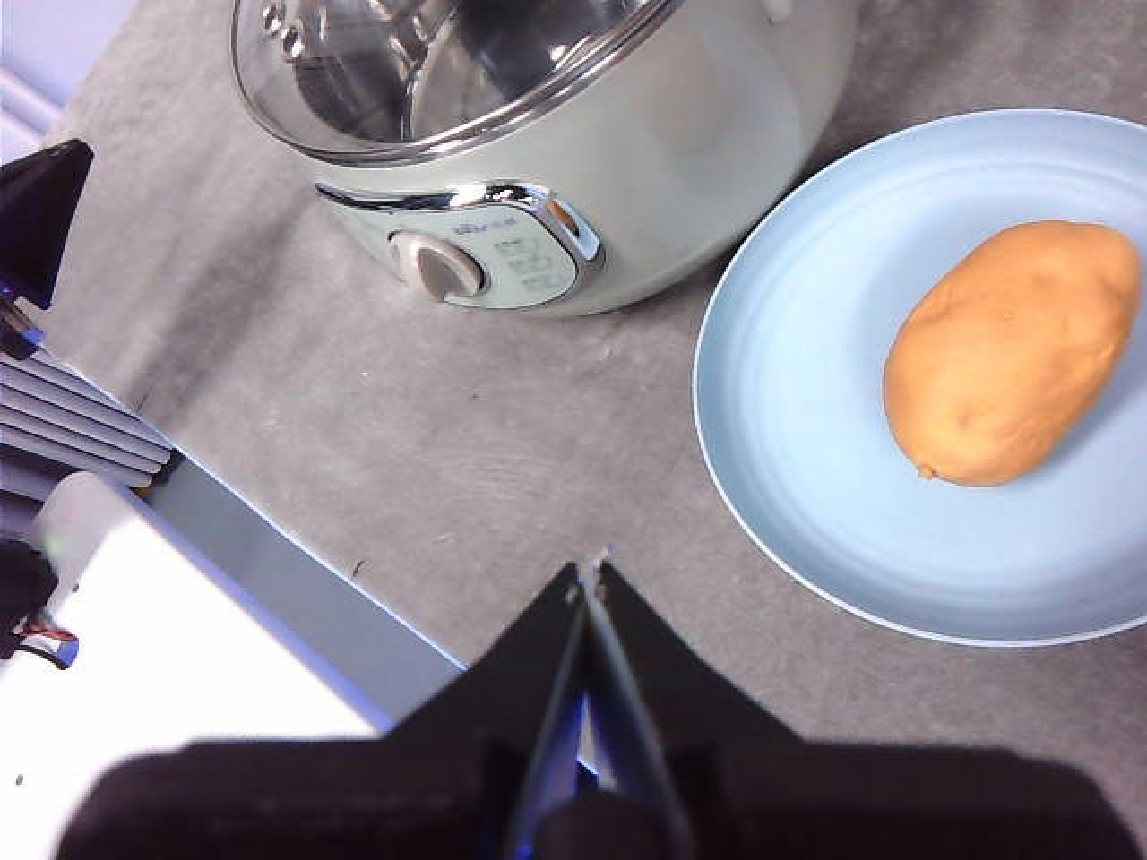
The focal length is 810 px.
Prompt: Before I pick it up, is the potato wider than 3 centimeters?
Response: Yes.

Prompt: Measure the potato for me, longest side. Give it in cm. Number only.
Response: 9.4

Prompt: How far off is the steamer near (x=592, y=162) from the lid near (x=432, y=74) in cm? Number only.
Response: 17.9

